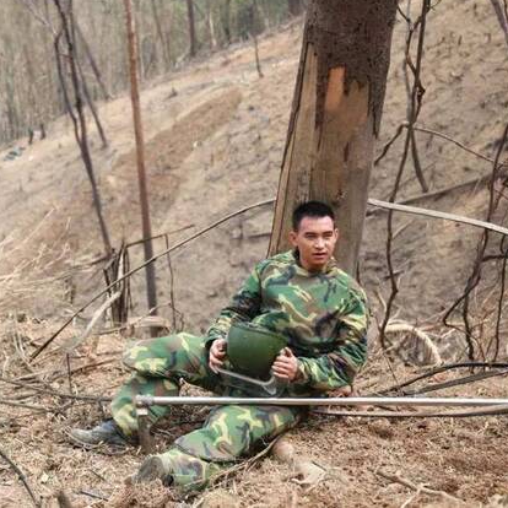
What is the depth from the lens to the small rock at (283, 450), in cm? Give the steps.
Edge pixels: (283, 439), (283, 463)
Real span parallel to the image plane ≈ 8.9 cm
Apparent span = 463 - 439 = 24 px
Focal length ≈ 900 px
Depth = focal length × real span / apparent span = 900 × 8.9 / 24 = 333.8 cm
